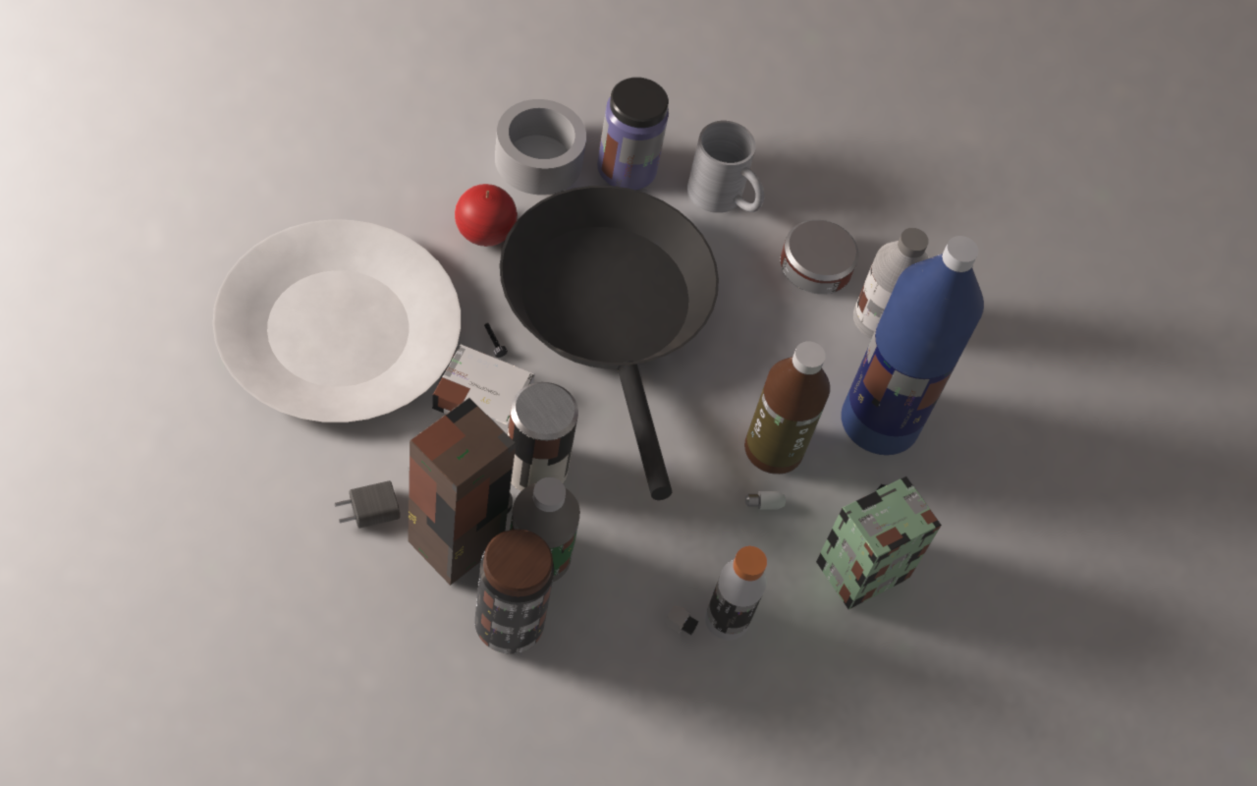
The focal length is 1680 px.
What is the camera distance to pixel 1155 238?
2002 mm

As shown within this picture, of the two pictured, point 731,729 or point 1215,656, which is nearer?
point 731,729

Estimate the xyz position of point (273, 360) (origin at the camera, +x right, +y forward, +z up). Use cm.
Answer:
(-37.3, 176.2, 3.5)

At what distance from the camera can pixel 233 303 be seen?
1779 mm

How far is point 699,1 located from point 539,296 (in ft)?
1.670

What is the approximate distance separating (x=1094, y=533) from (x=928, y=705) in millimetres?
284

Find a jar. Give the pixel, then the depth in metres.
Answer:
[632, 133], 1.854 metres

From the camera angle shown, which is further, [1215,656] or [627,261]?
[627,261]

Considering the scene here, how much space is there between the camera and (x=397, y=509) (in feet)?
5.484

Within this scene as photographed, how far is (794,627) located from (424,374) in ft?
1.522

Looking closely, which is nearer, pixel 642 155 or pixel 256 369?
pixel 256 369

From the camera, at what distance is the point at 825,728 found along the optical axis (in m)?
1.625

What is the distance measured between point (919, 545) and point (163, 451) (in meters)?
0.762

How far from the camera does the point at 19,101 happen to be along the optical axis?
6.260 feet

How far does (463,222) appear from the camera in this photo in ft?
6.033

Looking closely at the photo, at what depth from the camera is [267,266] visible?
1.812 meters

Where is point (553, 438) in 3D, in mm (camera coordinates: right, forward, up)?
(-73, 1622, -44)

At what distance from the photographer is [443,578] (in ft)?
5.441

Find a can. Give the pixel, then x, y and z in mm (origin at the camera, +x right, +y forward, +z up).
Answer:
(819,256), at (214, 1883, 153)
